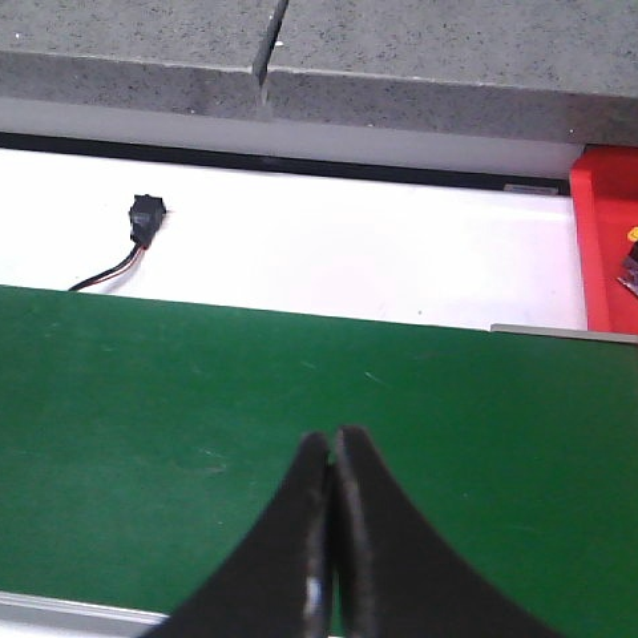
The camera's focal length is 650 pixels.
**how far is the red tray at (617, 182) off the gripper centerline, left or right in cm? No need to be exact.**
20 cm to the right

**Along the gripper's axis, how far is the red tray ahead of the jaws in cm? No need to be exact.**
36 cm

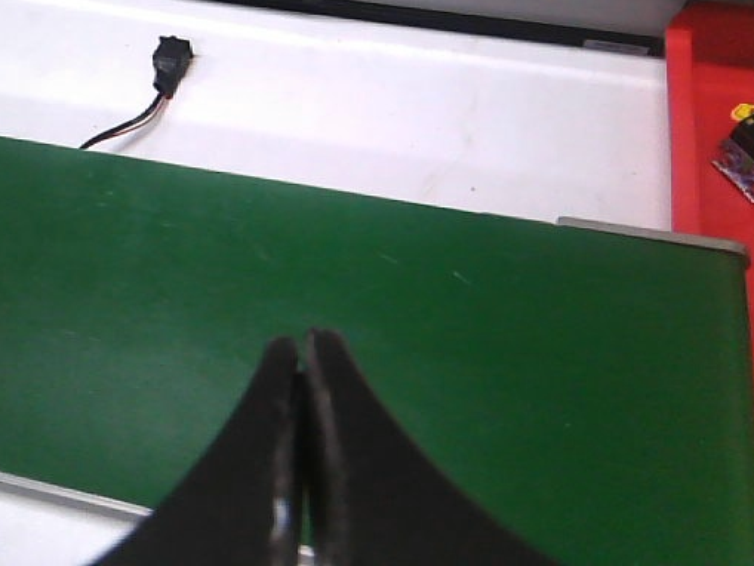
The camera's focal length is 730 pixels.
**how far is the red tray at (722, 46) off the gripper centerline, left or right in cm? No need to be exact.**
24 cm to the right

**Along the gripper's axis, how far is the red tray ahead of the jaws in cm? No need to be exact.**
34 cm

